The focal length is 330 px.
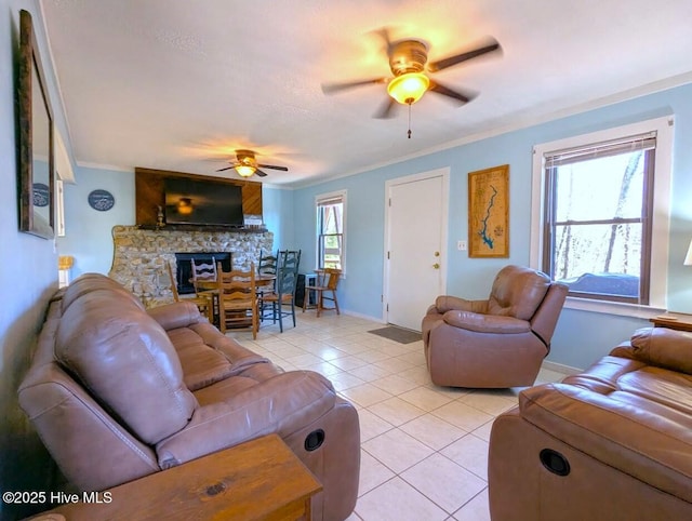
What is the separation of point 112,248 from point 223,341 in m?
4.06

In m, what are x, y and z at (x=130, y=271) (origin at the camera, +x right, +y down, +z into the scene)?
(-3.32, 0.17, 5.10)

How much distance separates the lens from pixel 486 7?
164cm

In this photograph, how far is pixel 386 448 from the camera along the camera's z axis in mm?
1894

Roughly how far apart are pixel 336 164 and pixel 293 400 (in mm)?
4251

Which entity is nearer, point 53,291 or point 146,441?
point 146,441

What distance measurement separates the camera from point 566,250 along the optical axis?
299 cm

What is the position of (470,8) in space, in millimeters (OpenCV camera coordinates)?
(621, -1255, 1646)

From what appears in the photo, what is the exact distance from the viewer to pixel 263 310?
5.22 metres

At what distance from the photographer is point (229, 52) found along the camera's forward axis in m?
2.03

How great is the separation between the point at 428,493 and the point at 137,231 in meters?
5.31

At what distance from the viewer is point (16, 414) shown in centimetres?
100

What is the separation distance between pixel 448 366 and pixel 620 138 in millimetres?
2245

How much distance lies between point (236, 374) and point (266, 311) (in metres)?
4.02

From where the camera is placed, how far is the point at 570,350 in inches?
114

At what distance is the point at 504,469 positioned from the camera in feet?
3.79

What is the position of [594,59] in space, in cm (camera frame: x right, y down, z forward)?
(159, -128, 212)

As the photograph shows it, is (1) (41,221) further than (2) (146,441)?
Yes

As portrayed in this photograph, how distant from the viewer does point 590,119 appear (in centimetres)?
277

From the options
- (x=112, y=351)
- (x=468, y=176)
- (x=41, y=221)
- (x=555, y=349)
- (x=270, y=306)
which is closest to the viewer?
(x=112, y=351)

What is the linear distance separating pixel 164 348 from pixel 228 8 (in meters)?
1.67

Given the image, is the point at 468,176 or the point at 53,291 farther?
the point at 468,176

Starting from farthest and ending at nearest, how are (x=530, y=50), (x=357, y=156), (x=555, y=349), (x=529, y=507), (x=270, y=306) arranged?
1. (x=270, y=306)
2. (x=357, y=156)
3. (x=555, y=349)
4. (x=530, y=50)
5. (x=529, y=507)
